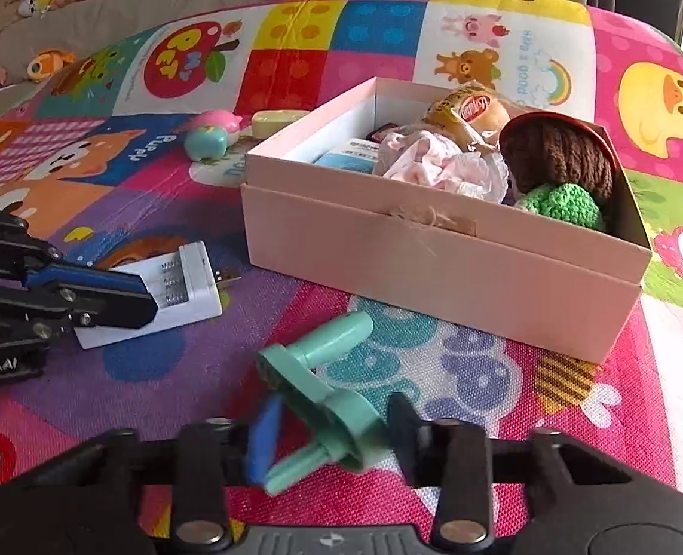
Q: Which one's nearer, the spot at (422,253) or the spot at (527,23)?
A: the spot at (422,253)
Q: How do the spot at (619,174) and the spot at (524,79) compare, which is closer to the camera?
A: the spot at (619,174)
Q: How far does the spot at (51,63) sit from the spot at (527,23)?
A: 150.5 centimetres
